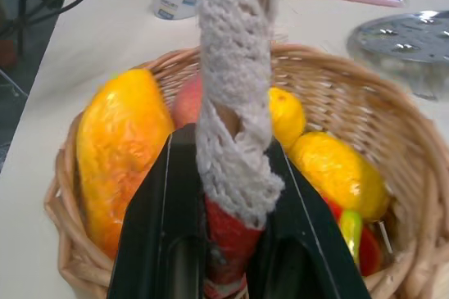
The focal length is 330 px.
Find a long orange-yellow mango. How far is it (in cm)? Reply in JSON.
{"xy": [119, 147], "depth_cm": 16.0}
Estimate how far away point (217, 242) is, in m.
0.062
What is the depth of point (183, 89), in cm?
22.9
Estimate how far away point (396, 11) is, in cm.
49.5
